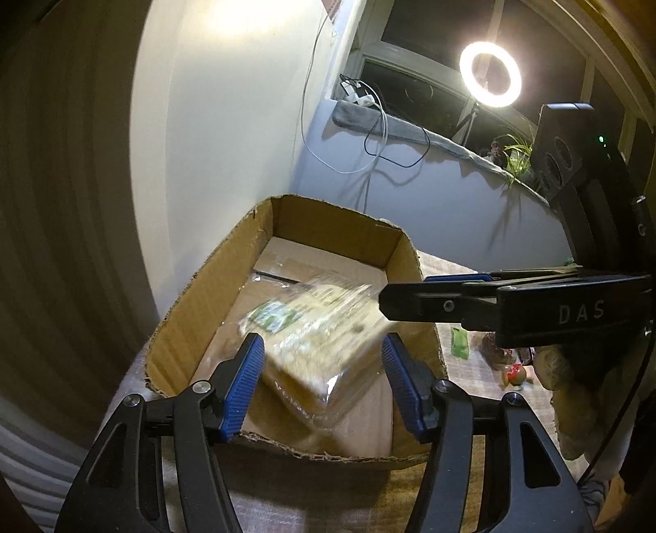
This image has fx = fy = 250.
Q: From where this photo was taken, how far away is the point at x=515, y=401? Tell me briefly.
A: The camera is 2.3 inches from the point at x=515, y=401.
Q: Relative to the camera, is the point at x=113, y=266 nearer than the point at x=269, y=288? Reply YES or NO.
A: YES.
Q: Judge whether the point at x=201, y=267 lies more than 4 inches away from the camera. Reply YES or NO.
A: YES.
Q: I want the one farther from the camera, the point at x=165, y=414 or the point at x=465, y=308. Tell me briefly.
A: It's the point at x=465, y=308.
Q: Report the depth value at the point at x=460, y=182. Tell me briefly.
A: Approximately 26.4 inches.
